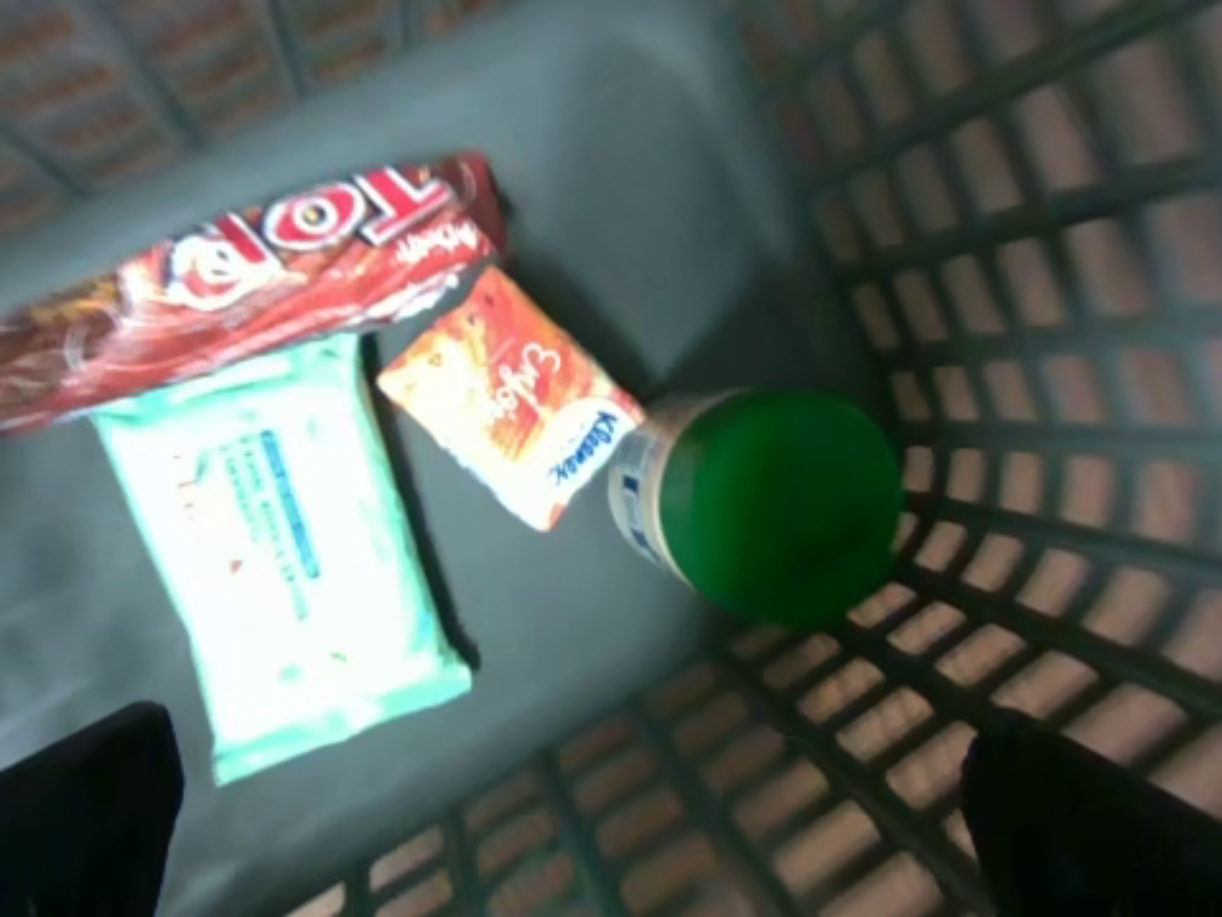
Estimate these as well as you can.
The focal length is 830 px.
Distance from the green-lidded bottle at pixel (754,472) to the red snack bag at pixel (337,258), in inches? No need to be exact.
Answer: 5 inches.
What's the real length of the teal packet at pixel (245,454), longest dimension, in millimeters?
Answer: 125 millimeters.
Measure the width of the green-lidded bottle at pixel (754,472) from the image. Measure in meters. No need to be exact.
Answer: 0.06 meters.
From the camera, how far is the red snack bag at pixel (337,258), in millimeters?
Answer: 251 millimeters.
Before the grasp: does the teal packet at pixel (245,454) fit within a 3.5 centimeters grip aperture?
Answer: No.
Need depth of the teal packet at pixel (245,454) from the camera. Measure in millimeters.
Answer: 257 millimeters.
